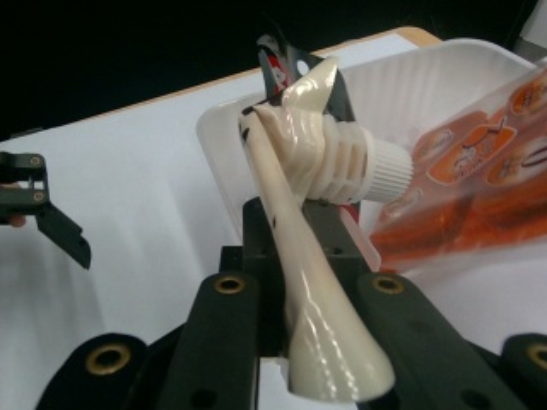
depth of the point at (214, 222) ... 30.3 centimeters
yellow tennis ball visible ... no
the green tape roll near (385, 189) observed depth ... not found
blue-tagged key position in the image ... no blue-tagged key in view
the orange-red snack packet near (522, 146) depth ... 20.3 centimeters
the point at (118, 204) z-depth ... 32.0 centimeters
